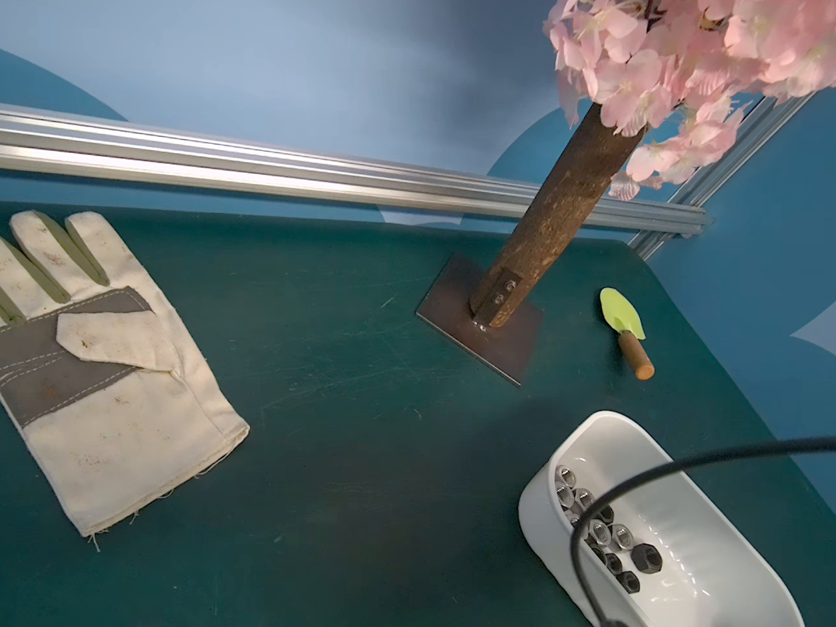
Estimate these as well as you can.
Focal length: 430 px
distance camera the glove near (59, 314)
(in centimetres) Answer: About 32.8 cm from the camera.
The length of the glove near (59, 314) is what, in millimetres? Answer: Roughly 218 mm at its longest.
